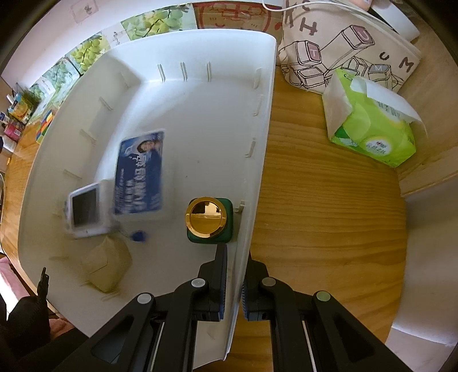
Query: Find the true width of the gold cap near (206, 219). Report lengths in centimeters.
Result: 3.3 centimeters.
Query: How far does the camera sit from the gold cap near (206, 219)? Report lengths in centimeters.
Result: 13.7 centimeters.
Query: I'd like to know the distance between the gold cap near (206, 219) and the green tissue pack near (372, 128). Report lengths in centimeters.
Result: 20.6 centimeters.
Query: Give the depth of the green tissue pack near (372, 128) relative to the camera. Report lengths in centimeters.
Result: 14.3 centimeters.
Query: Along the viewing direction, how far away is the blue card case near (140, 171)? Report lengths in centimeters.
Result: 14.8 centimeters.
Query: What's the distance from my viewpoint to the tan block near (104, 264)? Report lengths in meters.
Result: 0.140 meters.
